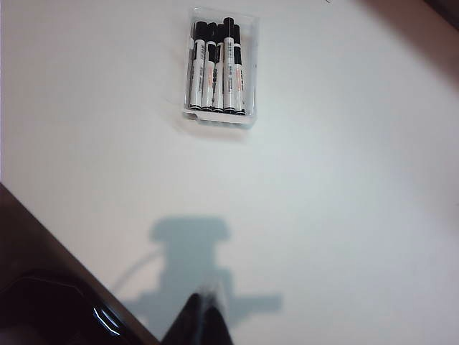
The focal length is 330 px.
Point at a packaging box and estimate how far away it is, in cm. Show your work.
Location: (249, 29)
Endpoints: (185, 66), (256, 69)
Apparent span = √((256 - 185)² + (69 - 66)²) = 71 px
True span ≈ 10.4 cm
Distance = focal length × true span / apparent span = 330 × 10.4 / 71 = 48.3 cm
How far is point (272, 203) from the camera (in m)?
0.441
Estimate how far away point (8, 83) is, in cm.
41.9
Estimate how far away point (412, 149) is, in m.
0.503
